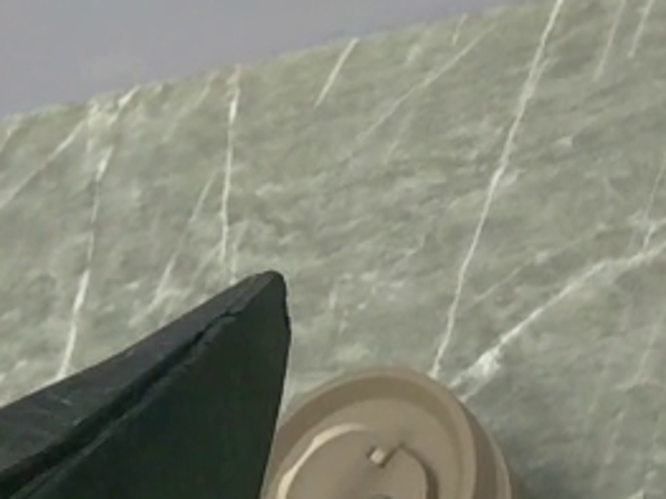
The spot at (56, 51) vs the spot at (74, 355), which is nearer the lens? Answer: the spot at (74, 355)
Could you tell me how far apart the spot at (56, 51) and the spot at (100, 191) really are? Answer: 126 mm
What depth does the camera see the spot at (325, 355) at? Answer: 548 mm
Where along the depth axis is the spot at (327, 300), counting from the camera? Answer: 568 mm
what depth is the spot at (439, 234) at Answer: 560 mm
